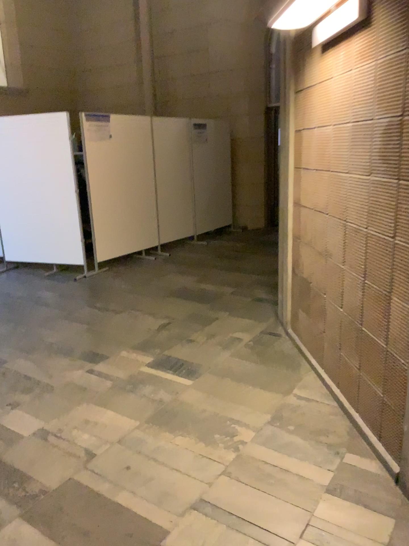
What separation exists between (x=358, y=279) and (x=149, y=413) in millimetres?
1378

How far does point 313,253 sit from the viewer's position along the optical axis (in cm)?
303

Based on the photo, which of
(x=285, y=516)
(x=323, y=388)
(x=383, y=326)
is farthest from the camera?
(x=323, y=388)

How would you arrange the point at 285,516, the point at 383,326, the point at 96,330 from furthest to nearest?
1. the point at 96,330
2. the point at 383,326
3. the point at 285,516

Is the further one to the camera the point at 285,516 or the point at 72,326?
the point at 72,326

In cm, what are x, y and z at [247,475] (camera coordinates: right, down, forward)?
(20, 96, 209)

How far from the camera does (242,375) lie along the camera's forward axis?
3004 millimetres

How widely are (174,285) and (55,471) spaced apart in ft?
9.46

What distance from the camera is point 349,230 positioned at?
7.95 ft

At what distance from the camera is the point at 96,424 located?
8.22ft

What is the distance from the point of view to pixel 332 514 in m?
1.87

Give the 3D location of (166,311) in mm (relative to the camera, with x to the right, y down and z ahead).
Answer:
(-345, 409, 4188)

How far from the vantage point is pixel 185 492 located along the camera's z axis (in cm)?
200

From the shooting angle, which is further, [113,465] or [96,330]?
[96,330]

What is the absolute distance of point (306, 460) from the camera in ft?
7.13

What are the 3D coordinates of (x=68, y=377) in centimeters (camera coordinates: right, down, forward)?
(-90, 74, 302)

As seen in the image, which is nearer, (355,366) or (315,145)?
(355,366)

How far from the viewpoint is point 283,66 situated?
342cm

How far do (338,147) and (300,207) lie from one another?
77cm

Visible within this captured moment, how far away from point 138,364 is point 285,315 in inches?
49.8

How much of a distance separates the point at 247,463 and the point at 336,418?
2.07ft

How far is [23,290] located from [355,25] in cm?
409

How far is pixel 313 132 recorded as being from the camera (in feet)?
9.47
